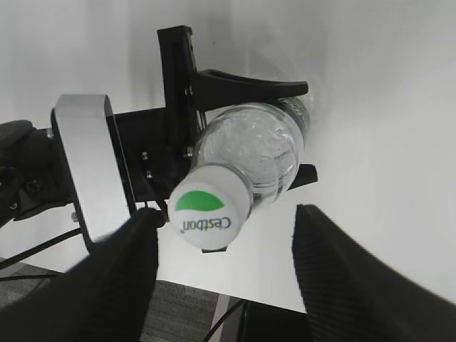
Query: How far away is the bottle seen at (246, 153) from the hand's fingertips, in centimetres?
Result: Approximately 7.1 centimetres.
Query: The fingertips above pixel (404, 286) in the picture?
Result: Yes.
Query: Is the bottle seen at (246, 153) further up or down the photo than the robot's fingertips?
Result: Up.
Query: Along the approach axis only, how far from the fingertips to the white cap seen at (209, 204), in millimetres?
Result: Approximately 18 millimetres.
